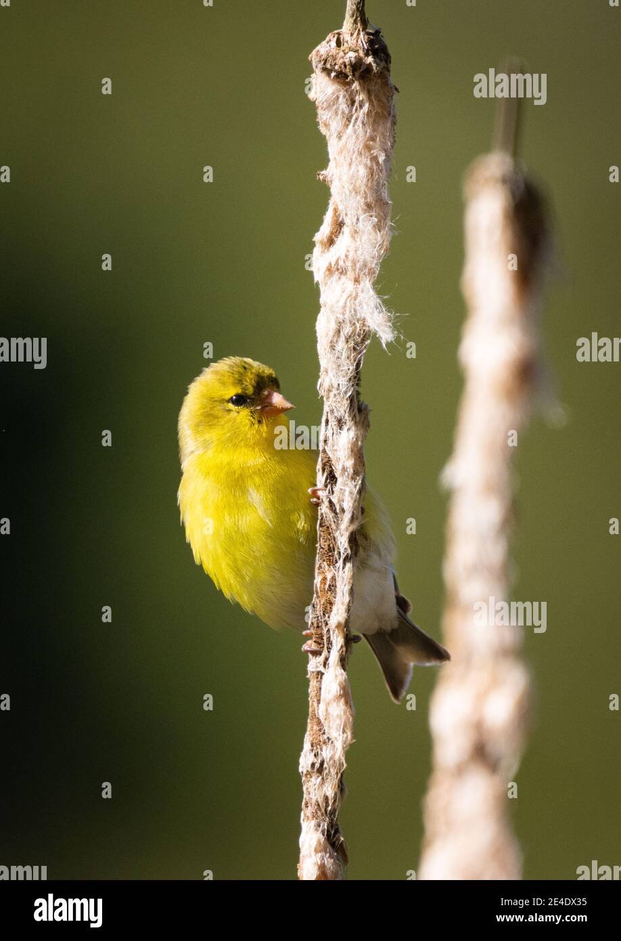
Prompt: What depth does the camera see the dried plant stem @ (344, 412) at? Report lengths in inches.
Response: 17.9

